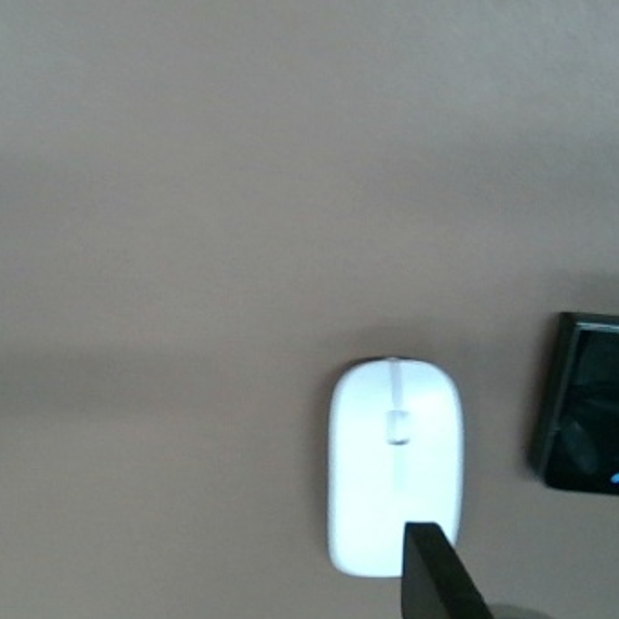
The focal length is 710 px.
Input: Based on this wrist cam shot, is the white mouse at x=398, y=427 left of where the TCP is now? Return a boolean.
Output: false
